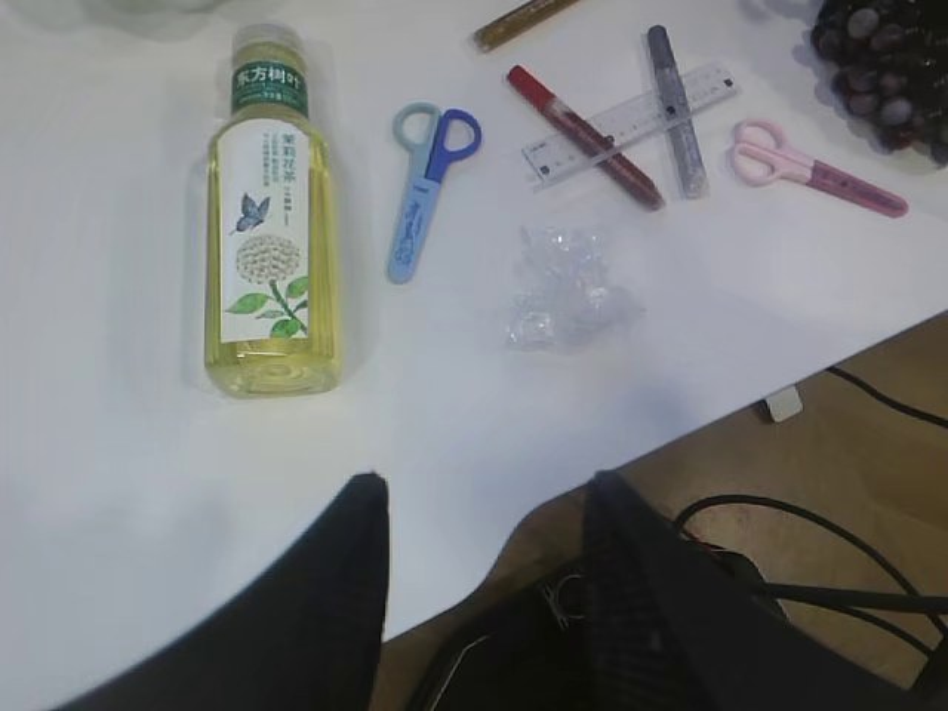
In the photo, the scissors seen at [433, 159] are found to the left of the gripper.
In the end effector frame, the vertical misalignment between the approach axis and the scissors seen at [433, 159] is 0.012 m up.
The left-right offset of the bottle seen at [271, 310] with respect to the end effector is 0.096 m to the left.
Depth-wise, along the approach, the scissors seen at [433, 159] lie in front of the fingers by 0.346 m.
